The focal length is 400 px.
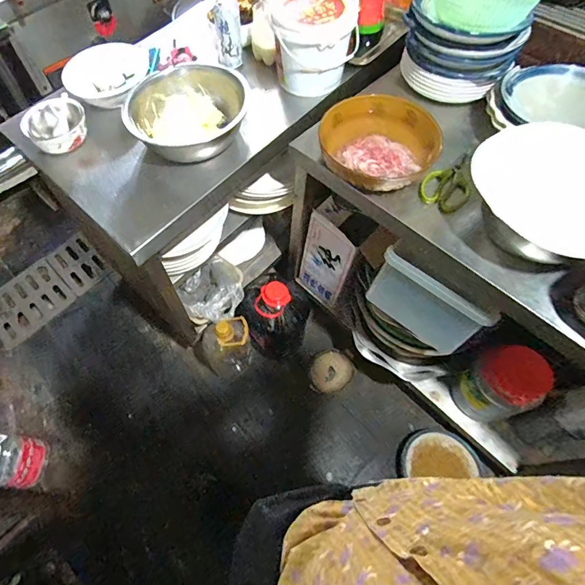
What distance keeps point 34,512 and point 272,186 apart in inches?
48.64

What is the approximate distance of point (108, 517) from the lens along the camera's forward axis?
49.96 inches

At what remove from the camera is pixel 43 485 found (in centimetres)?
124.3

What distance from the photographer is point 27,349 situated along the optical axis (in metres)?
1.497

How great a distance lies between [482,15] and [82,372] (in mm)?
1611

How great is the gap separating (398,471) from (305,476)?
300 mm

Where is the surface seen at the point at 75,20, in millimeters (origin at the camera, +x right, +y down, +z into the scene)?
(-919, -1156, 1482)

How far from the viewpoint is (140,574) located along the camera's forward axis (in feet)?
3.996

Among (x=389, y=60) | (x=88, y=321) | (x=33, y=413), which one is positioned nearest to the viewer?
(x=389, y=60)

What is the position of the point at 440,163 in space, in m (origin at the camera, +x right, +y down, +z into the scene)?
(0.331, -0.299, 0.936)

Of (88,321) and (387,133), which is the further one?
(88,321)

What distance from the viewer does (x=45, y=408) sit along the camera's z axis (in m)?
1.353

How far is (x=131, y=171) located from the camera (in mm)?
863

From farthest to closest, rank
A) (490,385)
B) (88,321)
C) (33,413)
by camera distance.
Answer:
(88,321) → (33,413) → (490,385)

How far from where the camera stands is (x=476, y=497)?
1.306ft

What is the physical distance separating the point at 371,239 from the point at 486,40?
50.5 cm

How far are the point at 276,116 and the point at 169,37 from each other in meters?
0.470

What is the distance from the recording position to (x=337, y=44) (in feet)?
2.924

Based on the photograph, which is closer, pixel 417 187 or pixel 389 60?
pixel 417 187

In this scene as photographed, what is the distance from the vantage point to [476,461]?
1.371 meters

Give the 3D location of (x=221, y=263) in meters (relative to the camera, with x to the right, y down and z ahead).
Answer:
(-0.249, -0.104, 1.324)

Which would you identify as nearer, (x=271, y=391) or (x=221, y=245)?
(x=221, y=245)

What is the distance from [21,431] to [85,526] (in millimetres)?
381
